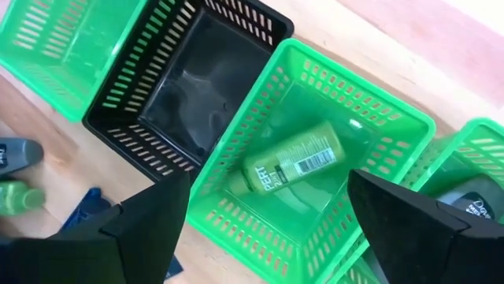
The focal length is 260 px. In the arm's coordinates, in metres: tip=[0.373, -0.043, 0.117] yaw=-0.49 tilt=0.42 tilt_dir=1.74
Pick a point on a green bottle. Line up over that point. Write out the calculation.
Green bottle: at (291, 169)
Where the gripper would land: (296, 161)
Error right in the image ≈ -0.003 m
Error up in the image ≈ -0.006 m
Image right, in the arm's axes = (cos(yaw), sin(yaw)) = (cos(-0.49), sin(-0.49)) = (0.882, -0.471)
Image up, in the arm's axes = (-sin(yaw), cos(yaw)) = (0.471, 0.882)
Move = error right * image right + error up * image up = -0.003 * (0.882, -0.471) + (-0.006) * (0.471, 0.882) = (-0.005, -0.004) m
Target = tip + move = (0.373, -0.043) + (-0.005, -0.004) = (0.368, -0.047) m
Length of the move = sqrt((-0.005)^2 + (-0.004)^2) = 0.006 m
Lined up before moving (within 0.02 m)? 0.006 < 0.02, so yes
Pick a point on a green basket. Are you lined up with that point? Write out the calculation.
Green basket: at (394, 127)
Where the gripper would land: (296, 161)
Error right in the image ≈ 0.070 m
Error up in the image ≈ 0.027 m
Image right, in the arm's axes = (cos(yaw), sin(yaw)) = (cos(-0.49), sin(-0.49)) = (0.882, -0.471)
Image up, in the arm's axes = (-sin(yaw), cos(yaw)) = (0.471, 0.882)
Move = error right * image right + error up * image up = 0.070 * (0.882, -0.471) + 0.027 * (0.471, 0.882) = (0.074, -0.009) m
Target = tip + move = (0.373, -0.043) + (0.074, -0.009) = (0.447, -0.052) m
Length of the move = sqrt(0.074^2 + (-0.009)^2) = 0.075 m
Lined up (within 0.02 m)? 0.075 >= 0.02, so no
